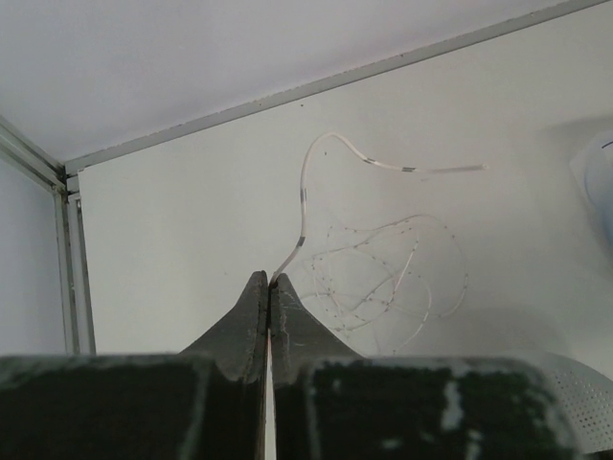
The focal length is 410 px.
[request] How much distance separates the camera from pixel (154,283)?
1. 505 millimeters
2. 930 millimeters
3. 3156 millimeters
4. 1713 millimeters
[reply] 1
[request] Q: distance between pixel (154,283) and pixel (608,126)?
1. 1322 millimeters
2. 2897 millimeters
3. 6352 millimeters
4. 603 millimeters
[reply] 4
[request] Give me the range from the camera to pixel (563,257).
1. 486 millimeters
2. 110 millimeters
3. 296 millimeters
4. 180 millimeters
[reply] 1
[request] what is distance of pixel (226,89) to the camera
1. 345 millimeters
2. 933 millimeters
3. 209 millimeters
4. 567 millimeters
[reply] 4
[request] Checking: how far is pixel (105,112) from my camera right now?
1. 1161 millimeters
2. 243 millimeters
3. 531 millimeters
[reply] 3
[request] distance from camera to pixel (393,35)?
1. 2084 millimeters
2. 1359 millimeters
3. 886 millimeters
4. 578 millimeters
[reply] 4
[request] For this image, determine the depth of pixel (50,209).
1. 2295 millimeters
2. 572 millimeters
3. 909 millimeters
4. 1444 millimeters
[reply] 2
[request] Find out if pixel (608,126) is farther than 1000 millimeters from the camera
1. Yes
2. No
[reply] 2
